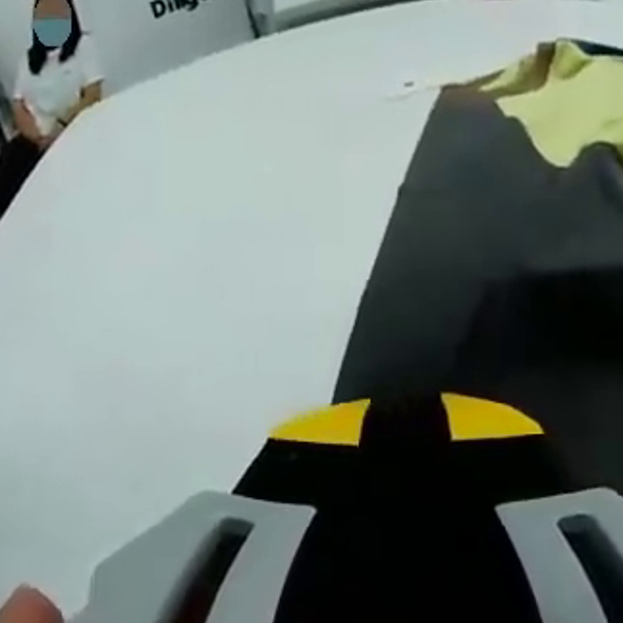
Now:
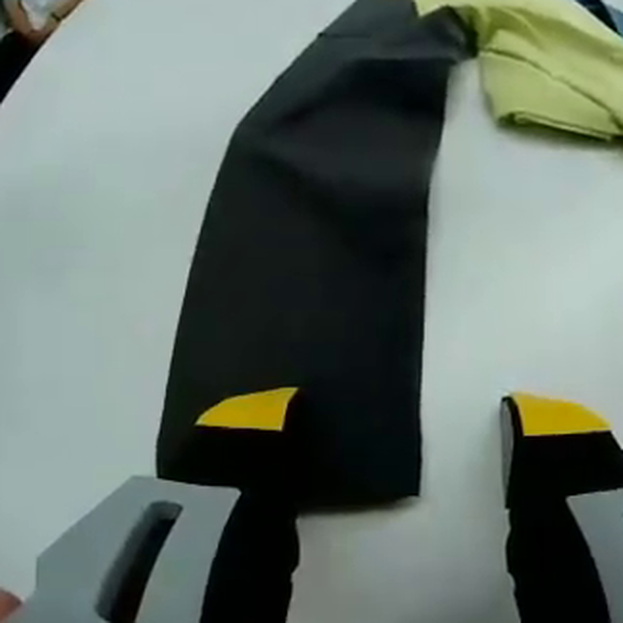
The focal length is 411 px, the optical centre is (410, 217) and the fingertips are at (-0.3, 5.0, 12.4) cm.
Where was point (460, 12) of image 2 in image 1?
[622, 150]
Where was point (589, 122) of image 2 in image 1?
out of view
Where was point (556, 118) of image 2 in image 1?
out of view
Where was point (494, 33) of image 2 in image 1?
out of view
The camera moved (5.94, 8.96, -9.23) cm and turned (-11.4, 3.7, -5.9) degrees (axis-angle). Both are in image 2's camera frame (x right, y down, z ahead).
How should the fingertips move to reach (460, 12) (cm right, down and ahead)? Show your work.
In image 1: (622, 150)
Lens distortion: too large to triangulate
Estimated depth ≈ 26.7 cm
Right of the camera ≈ 3.5 cm
Down from the camera ≈ -14.7 cm
From the fingertips = (right, down, depth) − fingertips = (3.5, -14.7, 26.7) − (-0.3, 5.0, 12.4) = (3.8, -19.7, 14.3) cm
Would closing now pinch that exact spot? no
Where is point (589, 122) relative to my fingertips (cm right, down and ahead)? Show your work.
In image 1: out of view, so can't triangulate
Estimated depth ≈ 21.0 cm
Right of the camera ≈ 10.0 cm
Down from the camera ≈ -5.3 cm
From the fingertips = (right, down, depth) − fingertips = (10.0, -5.3, 21.0) − (-0.3, 5.0, 12.4) = (10.3, -10.3, 8.6) cm
Would closing now pinch that exact spot? no
